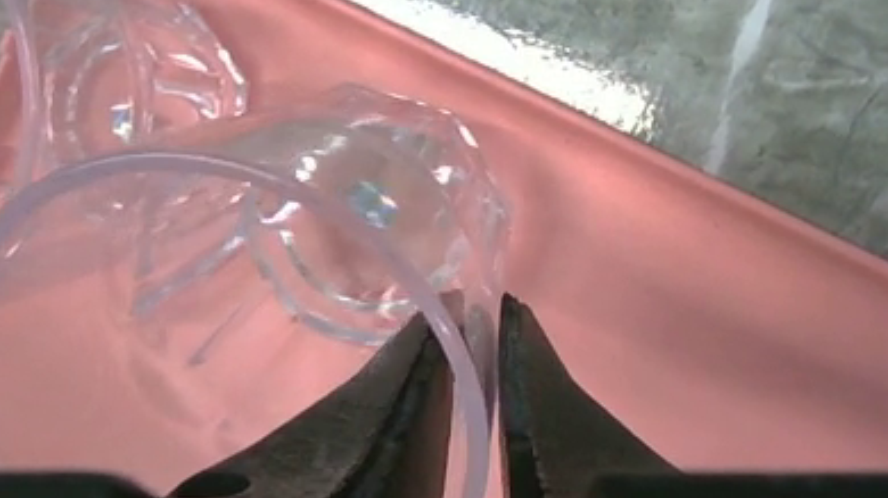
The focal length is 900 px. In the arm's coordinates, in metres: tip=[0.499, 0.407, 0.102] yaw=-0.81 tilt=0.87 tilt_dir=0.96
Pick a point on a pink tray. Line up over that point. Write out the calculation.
Pink tray: pixel (757, 344)
Spot straight below the gripper: (558, 279)
Error right in the image ≈ 0.048 m
Error up in the image ≈ -0.015 m
Image right, in the arm's axes = (cos(yaw), sin(yaw)) = (cos(-0.81), sin(-0.81)) = (0.689, -0.724)
Image up, in the arm's axes = (-sin(yaw), cos(yaw)) = (0.724, 0.689)
Move = error right · image right + error up · image up = 0.048 · (0.689, -0.724) + (-0.015) · (0.724, 0.689) = (0.022, -0.045) m
New position = tip + move = (0.499, 0.407) + (0.022, -0.045) = (0.521, 0.362) m
Distance to move = √(0.022² + (-0.045)²) = 0.050 m
Lined up already (within 0.02 m)? 0.050 ≥ 0.02, so no
